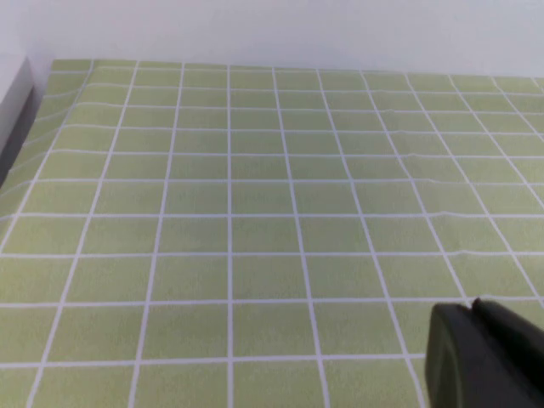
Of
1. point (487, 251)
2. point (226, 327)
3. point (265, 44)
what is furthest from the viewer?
point (265, 44)

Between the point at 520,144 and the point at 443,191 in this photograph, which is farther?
the point at 520,144

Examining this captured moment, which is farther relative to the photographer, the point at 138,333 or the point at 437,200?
the point at 437,200

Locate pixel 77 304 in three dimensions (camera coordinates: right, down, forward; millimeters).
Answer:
(-114, 55, 303)

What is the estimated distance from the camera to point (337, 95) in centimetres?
53.8

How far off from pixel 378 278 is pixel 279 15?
0.330 m

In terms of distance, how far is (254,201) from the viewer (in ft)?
1.280

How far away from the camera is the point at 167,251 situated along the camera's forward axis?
0.343 metres

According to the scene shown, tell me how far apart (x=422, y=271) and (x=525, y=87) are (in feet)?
1.143

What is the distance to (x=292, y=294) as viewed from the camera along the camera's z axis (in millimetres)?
319

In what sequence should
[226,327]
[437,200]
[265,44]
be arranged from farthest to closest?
[265,44], [437,200], [226,327]

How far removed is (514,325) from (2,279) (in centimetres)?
30.2

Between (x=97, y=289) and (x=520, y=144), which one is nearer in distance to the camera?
(x=97, y=289)

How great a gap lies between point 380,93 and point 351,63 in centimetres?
5.9

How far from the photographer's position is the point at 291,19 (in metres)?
0.547

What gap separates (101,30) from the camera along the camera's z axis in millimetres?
549

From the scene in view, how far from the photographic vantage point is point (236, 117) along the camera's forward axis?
490 mm

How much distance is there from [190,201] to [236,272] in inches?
3.23

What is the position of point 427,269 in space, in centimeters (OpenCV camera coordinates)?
(10.2, 3.9, 34.3)

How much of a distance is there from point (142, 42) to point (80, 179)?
224 mm

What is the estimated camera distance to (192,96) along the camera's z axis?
1.700 ft

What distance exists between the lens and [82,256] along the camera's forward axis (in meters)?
0.334

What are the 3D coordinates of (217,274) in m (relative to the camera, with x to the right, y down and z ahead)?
(-0.036, 0.041, 0.328)
